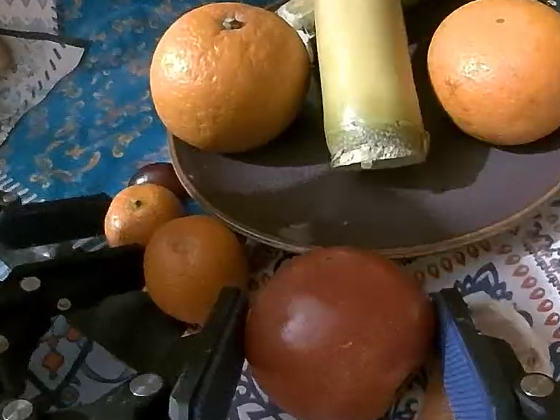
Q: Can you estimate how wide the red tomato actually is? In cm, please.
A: 4.4 cm
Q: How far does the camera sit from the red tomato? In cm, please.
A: 9.8 cm
